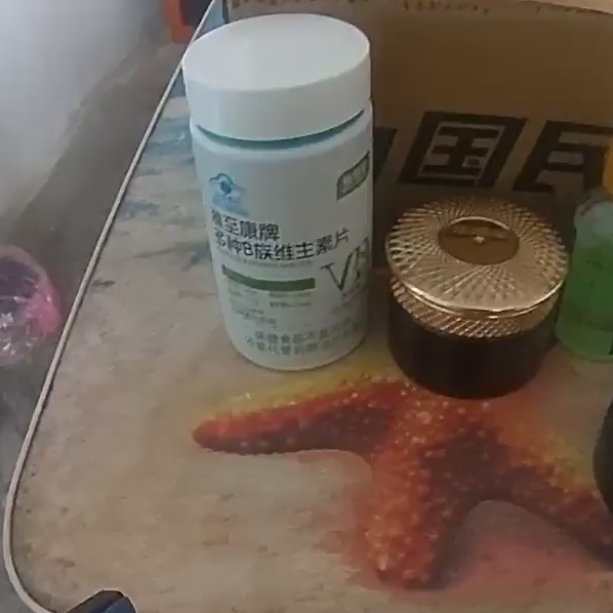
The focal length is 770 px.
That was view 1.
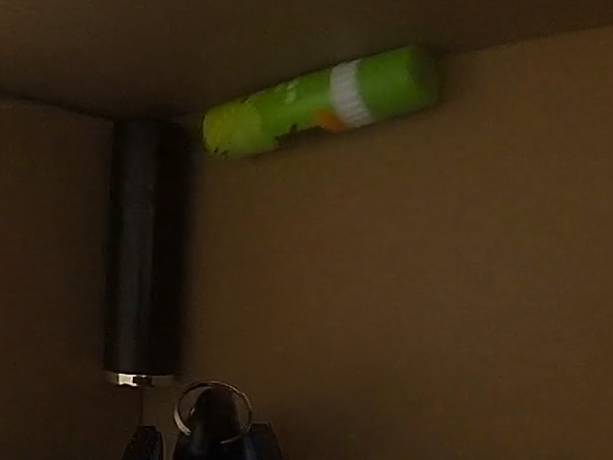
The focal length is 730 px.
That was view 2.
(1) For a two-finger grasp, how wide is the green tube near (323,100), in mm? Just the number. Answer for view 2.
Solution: 14
